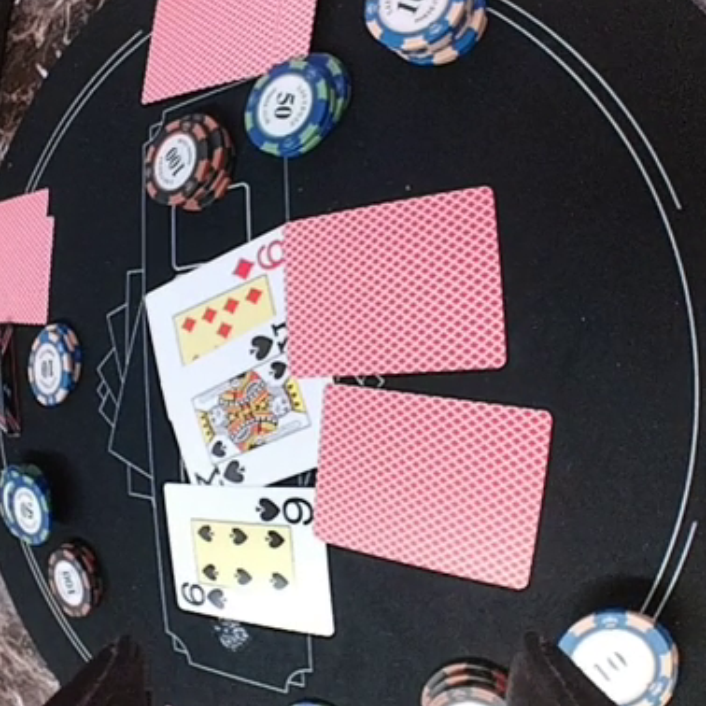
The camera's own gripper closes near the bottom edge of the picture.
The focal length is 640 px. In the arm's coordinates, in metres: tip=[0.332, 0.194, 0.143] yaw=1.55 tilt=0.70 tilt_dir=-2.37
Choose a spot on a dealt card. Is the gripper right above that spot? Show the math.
Dealt card: pixel (245, 550)
Going straight down, the gripper lands at: (527, 515)
Error right in the picture ~ -0.120 m
Error up in the picture ~ -0.029 m
Picture right, in the arm's axes = (cos(yaw), sin(yaw)) = (cos(1.55), sin(1.55)) = (0.021, 1.000)
Picture up, in the arm's axes = (-sin(yaw), cos(yaw)) = (-1.000, 0.021)
Move = error right * picture right + error up * picture up = -0.120 * (0.021, 1.000) + (-0.029) * (-1.000, 0.021) = (0.026, -0.121) m
Goal = tip + move = (0.332, 0.194) + (0.026, -0.121) = (0.358, 0.073) m
Length of the move = sqrt(0.026**2 + (-0.121)**2) = 0.124 m
Lined up (within 0.02 m)? 0.124 >= 0.02, so no
